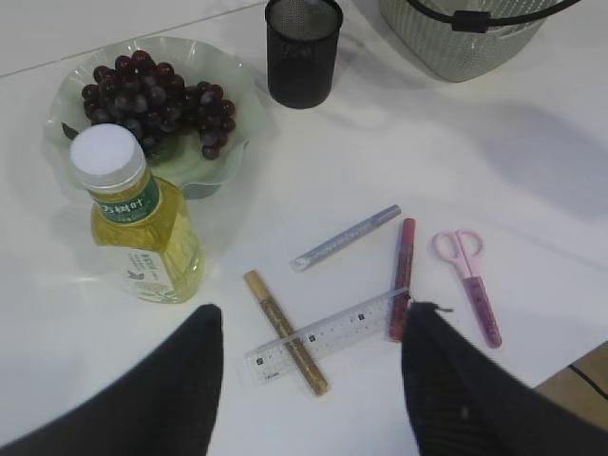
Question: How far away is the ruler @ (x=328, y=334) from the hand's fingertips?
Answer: About 327 millimeters.

